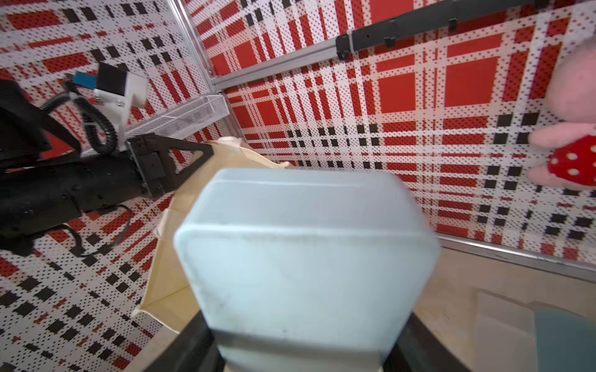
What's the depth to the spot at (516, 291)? 391 mm.
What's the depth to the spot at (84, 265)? 467 mm.
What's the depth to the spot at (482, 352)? 341 mm.
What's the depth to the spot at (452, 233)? 545 mm.
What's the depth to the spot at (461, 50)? 338 mm.
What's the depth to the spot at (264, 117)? 646 mm.
